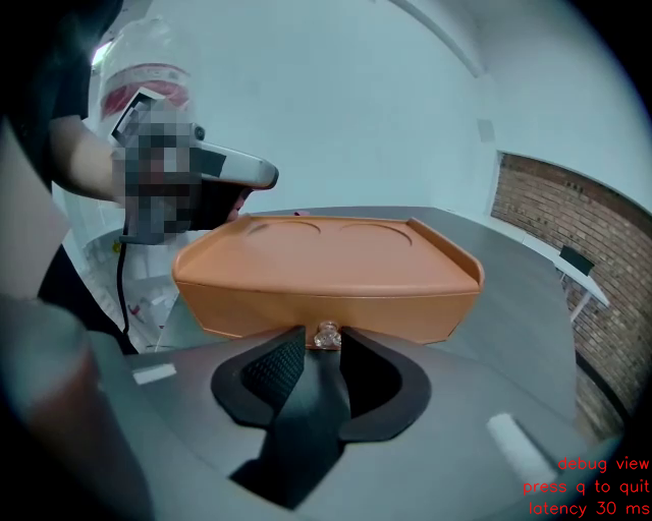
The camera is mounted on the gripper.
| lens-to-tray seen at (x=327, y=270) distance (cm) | 11.2 |
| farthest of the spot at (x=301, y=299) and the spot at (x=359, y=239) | spot at (x=359, y=239) |
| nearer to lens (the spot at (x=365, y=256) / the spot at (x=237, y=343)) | spot at (x=237, y=343) |
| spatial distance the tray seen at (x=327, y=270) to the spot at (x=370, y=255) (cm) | 4.1 |
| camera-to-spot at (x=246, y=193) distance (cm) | 15.0 |
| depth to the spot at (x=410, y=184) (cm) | 73.4 |
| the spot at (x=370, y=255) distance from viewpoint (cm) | 12.7 |
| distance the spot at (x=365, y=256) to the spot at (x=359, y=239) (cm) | 2.5 |
